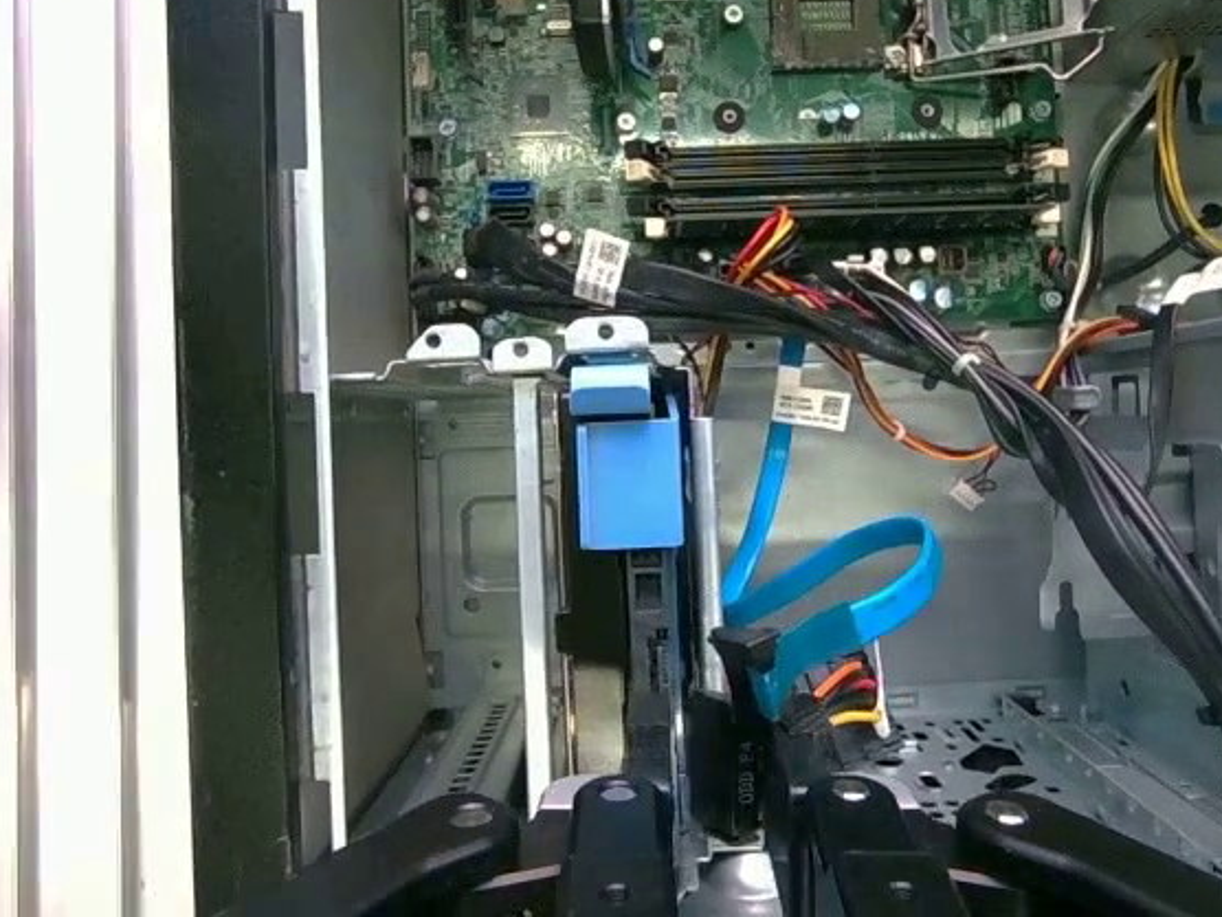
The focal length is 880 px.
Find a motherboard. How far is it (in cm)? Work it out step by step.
Pixel: (664, 49)
Edge pixels: (409, 93), (1058, 93)
Size in the image = 1058 - 409 = 649 px
Actual size: about 24.4 cm
Depth = focal length * actual size / size in the image = 880 * 24.4 / 649 = 33.1 cm
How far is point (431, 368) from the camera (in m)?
0.196
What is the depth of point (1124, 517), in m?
0.228
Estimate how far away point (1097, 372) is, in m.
0.304
